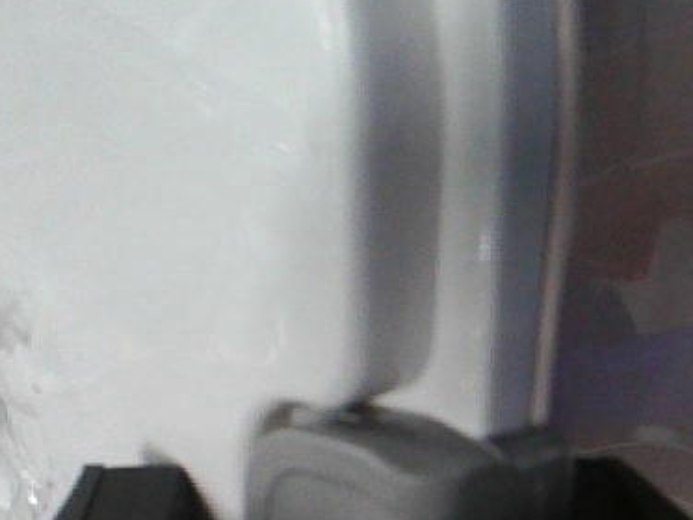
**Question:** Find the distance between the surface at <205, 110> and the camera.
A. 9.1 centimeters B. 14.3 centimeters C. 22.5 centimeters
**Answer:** A

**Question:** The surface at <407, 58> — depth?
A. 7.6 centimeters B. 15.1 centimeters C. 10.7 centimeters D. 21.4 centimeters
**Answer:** A

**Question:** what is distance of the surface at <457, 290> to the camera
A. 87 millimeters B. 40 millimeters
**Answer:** A

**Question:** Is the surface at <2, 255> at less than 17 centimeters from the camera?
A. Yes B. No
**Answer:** A

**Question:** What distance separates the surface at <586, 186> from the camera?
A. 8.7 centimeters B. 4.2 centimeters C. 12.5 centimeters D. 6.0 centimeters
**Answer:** A

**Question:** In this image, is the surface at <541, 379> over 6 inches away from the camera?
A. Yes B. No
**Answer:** B

